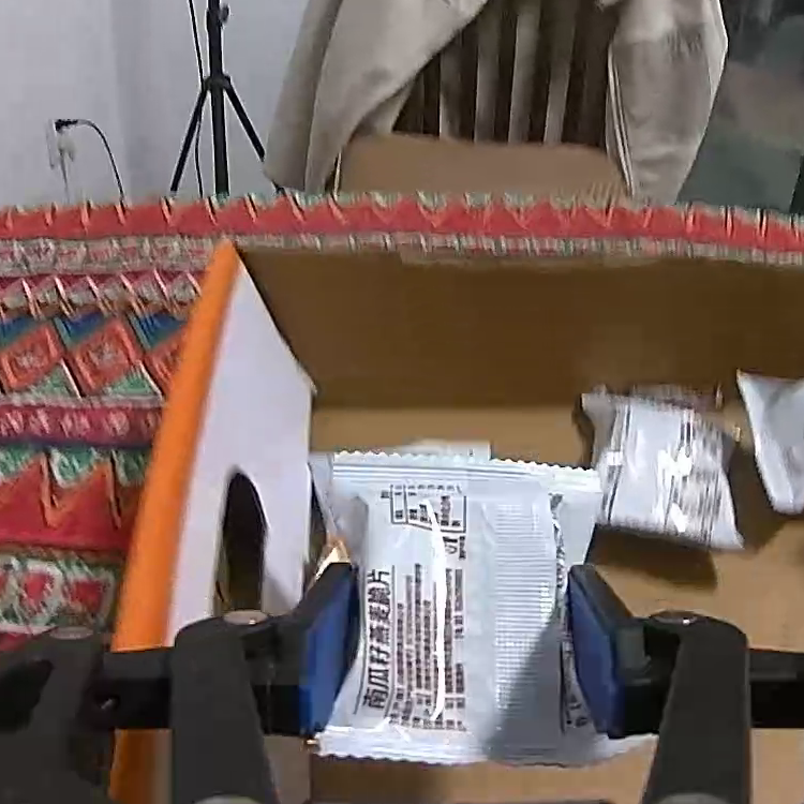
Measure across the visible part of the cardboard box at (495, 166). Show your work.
Real span ~ 37.1 cm
Edge pixels: (339, 162), (620, 170)
Apparent span = sqrt((620 - 339)**2 + (170 - 162)**2) = 281 px
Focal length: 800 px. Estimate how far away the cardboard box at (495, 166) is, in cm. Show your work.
Depth = focal length * real span / apparent span = 800 * 37.1 / 281 = 105.6 cm
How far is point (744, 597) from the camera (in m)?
0.239
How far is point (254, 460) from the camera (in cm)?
21.9
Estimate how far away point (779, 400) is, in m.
0.271
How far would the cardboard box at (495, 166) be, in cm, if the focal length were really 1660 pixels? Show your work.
Depth = focal length * real span / apparent span = 1660 * 37.1 / 281 = 219.2 cm
